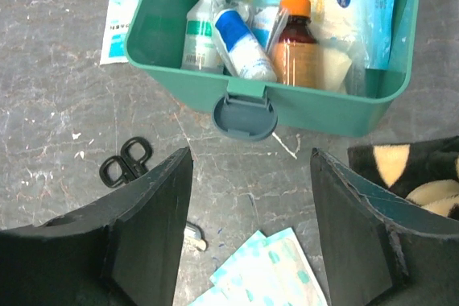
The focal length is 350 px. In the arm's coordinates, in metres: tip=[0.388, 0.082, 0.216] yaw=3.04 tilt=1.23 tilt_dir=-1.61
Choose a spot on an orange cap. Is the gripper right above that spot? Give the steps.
Orange cap: pixel (297, 5)
Where the gripper would land: (287, 201)
Gap right in the image ≈ 0.021 m
Gap up in the image ≈ 0.158 m
Image right, in the arm's axes = (cos(yaw), sin(yaw)) = (cos(3.04), sin(3.04)) = (-0.995, 0.101)
Image up, in the arm's axes = (-sin(yaw), cos(yaw)) = (-0.101, -0.995)
Move = gap right * image right + gap up * image up = 0.021 * (-0.995, 0.101) + 0.158 * (-0.101, -0.995) = (-0.037, -0.155) m
Goal = tip + move = (0.388, 0.082) + (-0.037, -0.155) = (0.351, -0.073) m
Distance to move = sqrt((-0.037)^2 + (-0.155)^2) = 0.159 m
Lined up (within 0.02 m)? 0.159 >= 0.02, so no
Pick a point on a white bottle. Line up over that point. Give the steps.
White bottle: pixel (202, 59)
Where the gripper would land: (287, 201)
Gap right in the image ≈ -0.076 m
Gap up in the image ≈ 0.133 m
Image right, in the arm's axes = (cos(yaw), sin(yaw)) = (cos(3.04), sin(3.04)) = (-0.995, 0.101)
Image up, in the arm's axes = (-sin(yaw), cos(yaw)) = (-0.101, -0.995)
Move = gap right * image right + gap up * image up = -0.076 * (-0.995, 0.101) + 0.133 * (-0.101, -0.995) = (0.062, -0.140) m
Goal = tip + move = (0.388, 0.082) + (0.062, -0.140) = (0.450, -0.058) m
Distance to move = sqrt(0.062^2 + (-0.140)^2) = 0.153 m
Lined up before the move (within 0.02 m)? 0.153 >= 0.02, so no
